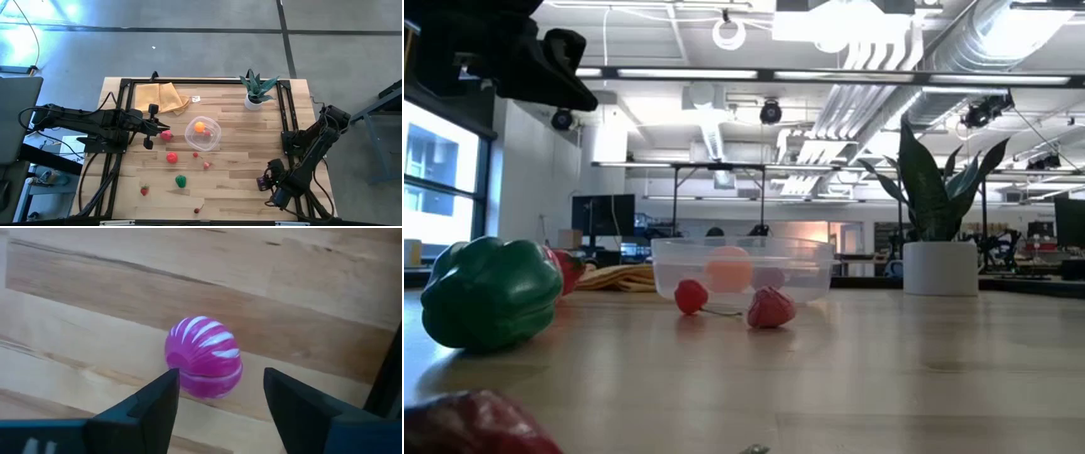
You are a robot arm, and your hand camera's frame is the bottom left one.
Would you mind estimating how wide the purple striped ball at (204, 356) is? Answer: 4.6 centimeters.
How far into the scene is the purple striped ball at (204, 356), counting from the camera? Answer: 11.5 centimeters.
